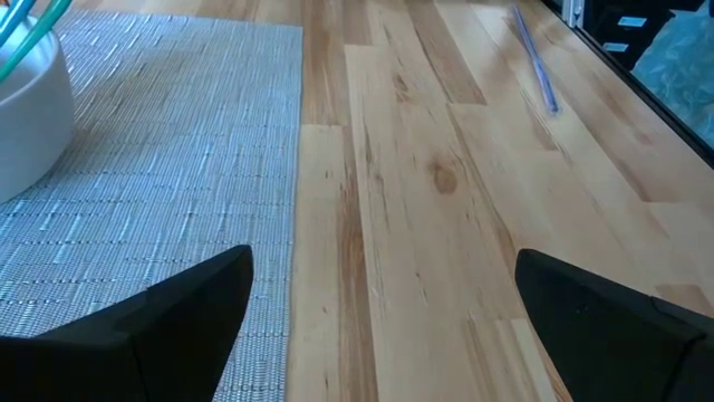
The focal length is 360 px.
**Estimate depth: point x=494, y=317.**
0.203 m

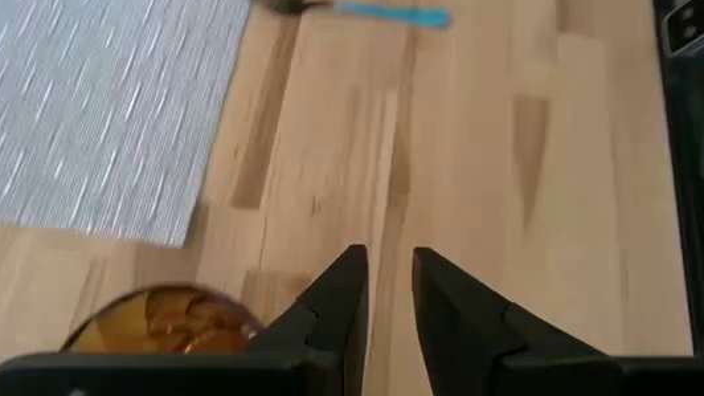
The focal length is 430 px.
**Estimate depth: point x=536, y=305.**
0.312 m

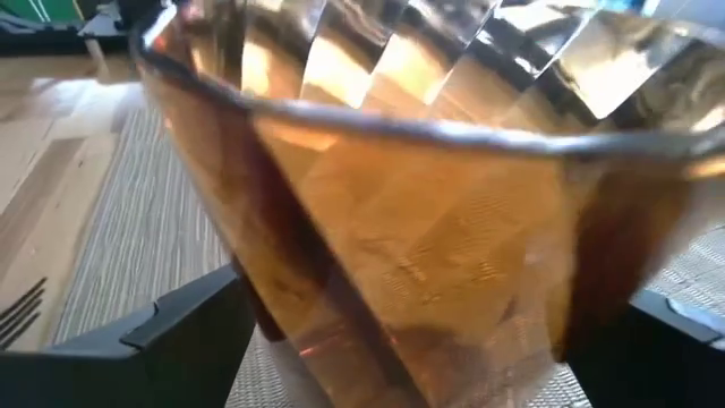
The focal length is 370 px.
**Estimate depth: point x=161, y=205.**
0.209 m

